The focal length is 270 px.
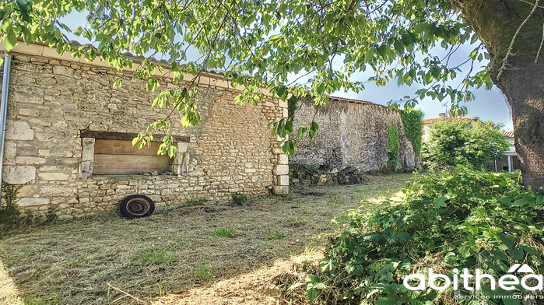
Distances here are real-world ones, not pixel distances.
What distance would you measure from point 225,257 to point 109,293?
47.0 inches

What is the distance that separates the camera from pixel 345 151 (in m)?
14.3

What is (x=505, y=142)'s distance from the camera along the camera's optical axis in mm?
13062

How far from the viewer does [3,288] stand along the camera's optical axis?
2372mm

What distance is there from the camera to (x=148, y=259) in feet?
9.75

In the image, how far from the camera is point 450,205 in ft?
6.66

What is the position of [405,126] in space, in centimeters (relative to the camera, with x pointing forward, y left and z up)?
(1756, -850, 166)

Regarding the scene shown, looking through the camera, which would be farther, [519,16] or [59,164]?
[59,164]

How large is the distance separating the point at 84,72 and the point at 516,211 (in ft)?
20.4

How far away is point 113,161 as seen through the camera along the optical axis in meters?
5.32

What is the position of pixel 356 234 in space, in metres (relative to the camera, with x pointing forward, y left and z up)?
(2.28, -0.71, -0.69)

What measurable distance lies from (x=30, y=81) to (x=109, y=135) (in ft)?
4.72

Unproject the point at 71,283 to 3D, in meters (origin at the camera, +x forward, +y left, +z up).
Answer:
(2.46, 1.89, -1.23)

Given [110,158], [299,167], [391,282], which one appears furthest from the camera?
[299,167]

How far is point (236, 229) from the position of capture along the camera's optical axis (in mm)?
4339

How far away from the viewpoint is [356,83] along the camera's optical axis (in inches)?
149

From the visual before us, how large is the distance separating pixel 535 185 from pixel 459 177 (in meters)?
0.42

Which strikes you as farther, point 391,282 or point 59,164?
point 59,164

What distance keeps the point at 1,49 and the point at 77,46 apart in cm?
106

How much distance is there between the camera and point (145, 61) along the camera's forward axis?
310cm

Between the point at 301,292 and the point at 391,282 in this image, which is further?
the point at 301,292

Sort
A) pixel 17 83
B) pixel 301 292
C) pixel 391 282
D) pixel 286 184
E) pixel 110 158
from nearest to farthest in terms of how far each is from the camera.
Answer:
pixel 391 282
pixel 301 292
pixel 17 83
pixel 110 158
pixel 286 184

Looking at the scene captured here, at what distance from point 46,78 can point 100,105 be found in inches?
35.2
